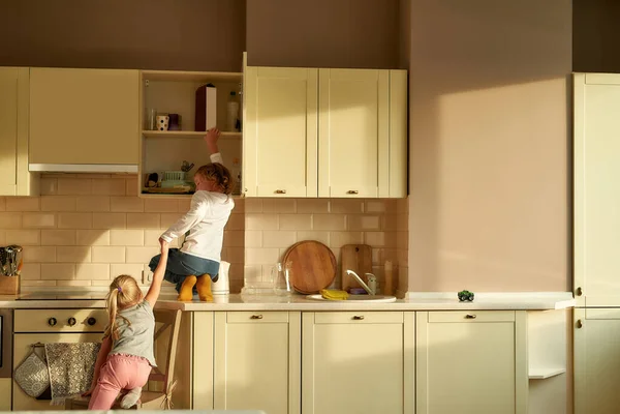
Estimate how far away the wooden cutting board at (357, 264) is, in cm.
523.0
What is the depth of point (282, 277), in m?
4.918
